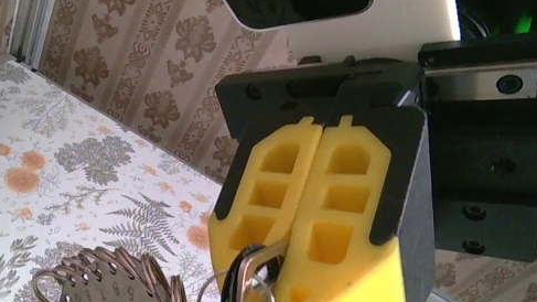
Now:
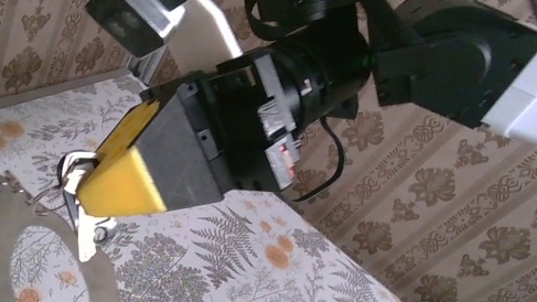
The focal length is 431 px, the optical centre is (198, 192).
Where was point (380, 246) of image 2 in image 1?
hidden
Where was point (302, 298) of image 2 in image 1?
hidden
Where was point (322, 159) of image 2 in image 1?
hidden
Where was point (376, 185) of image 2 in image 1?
hidden
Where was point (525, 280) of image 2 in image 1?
hidden
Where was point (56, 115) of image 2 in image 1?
out of view
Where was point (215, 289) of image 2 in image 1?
hidden
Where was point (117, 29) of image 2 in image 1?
moved
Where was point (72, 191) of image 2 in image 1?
moved
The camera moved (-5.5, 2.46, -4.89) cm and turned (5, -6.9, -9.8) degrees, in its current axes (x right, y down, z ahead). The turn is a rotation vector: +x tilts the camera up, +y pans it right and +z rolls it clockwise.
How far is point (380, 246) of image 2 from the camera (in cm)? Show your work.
Same point in image 1: hidden, so can't triangulate
Depth by eye ≈ 76.0 cm
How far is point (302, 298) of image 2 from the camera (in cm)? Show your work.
Same point in image 1: hidden, so can't triangulate
Depth by eye ≈ 58.6 cm
